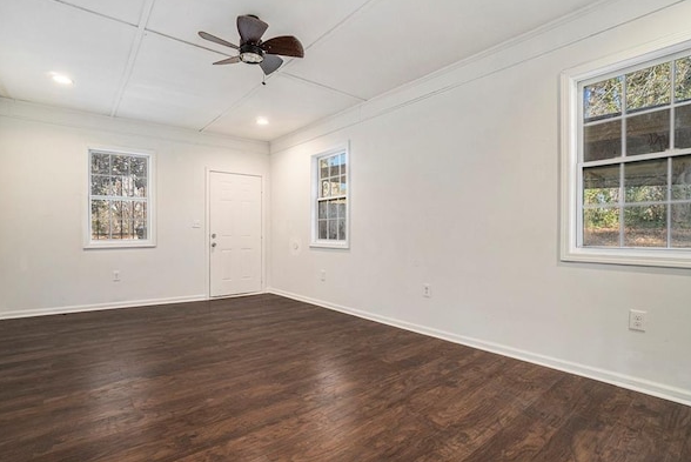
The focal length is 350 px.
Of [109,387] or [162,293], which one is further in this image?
[162,293]

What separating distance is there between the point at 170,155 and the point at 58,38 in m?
2.52

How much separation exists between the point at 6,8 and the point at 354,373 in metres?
3.69

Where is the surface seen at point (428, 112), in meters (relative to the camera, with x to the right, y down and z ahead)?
(0.86, -1.24, 3.72)

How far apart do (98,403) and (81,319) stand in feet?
8.82

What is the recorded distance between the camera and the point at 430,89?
368 cm

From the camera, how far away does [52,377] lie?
2.51 meters

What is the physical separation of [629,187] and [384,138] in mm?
2381

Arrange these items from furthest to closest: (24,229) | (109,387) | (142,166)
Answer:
(142,166), (24,229), (109,387)

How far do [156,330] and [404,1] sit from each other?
3.86 metres

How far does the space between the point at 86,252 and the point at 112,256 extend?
1.00ft

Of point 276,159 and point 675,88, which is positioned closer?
point 675,88

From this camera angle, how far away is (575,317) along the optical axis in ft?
8.94

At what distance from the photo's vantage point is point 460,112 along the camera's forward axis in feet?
11.3

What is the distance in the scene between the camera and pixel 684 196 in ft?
7.78

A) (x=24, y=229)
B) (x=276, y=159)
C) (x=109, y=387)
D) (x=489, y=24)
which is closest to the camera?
(x=109, y=387)

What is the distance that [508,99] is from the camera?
3103 mm

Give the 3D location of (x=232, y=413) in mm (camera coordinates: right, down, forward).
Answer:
(-677, 1084, 2059)

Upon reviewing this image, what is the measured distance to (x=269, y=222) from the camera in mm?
6271

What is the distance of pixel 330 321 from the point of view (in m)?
4.20

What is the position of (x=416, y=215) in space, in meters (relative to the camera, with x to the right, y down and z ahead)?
(0.76, -0.16, 3.84)

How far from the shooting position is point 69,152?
4589 millimetres

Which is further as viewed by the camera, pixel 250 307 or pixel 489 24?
pixel 250 307
